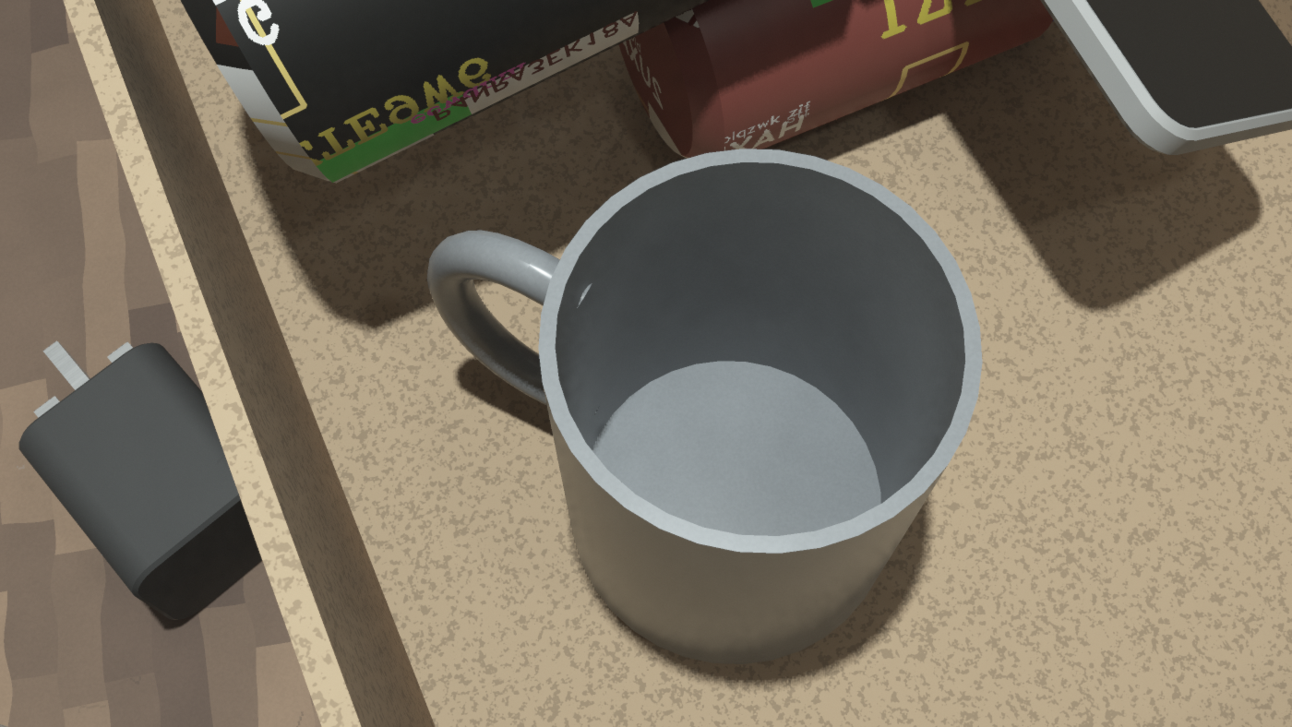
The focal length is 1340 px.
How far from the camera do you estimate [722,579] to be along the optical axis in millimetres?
245

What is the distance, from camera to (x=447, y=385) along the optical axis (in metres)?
0.347

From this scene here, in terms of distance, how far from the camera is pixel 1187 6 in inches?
11.66

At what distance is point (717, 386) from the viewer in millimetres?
342

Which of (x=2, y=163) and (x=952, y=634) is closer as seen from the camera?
(x=952, y=634)

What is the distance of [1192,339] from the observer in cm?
35.1

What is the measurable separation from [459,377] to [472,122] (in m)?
0.078

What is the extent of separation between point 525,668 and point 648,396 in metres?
0.074

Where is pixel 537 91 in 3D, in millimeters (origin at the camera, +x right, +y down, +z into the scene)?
(-31, -78, 382)

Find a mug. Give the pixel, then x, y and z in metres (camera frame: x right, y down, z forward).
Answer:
(735, 389), at (0.023, 0.007, 0.341)

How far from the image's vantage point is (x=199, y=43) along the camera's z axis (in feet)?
1.278

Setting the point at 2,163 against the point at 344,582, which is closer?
the point at 344,582

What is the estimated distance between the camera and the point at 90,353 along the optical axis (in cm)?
35.4

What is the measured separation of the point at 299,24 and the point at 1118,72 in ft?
0.530

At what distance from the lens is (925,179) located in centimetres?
37.0

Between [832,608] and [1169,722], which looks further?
[1169,722]

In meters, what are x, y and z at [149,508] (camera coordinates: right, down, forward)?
(-0.111, 0.032, 0.298)

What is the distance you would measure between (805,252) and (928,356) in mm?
36
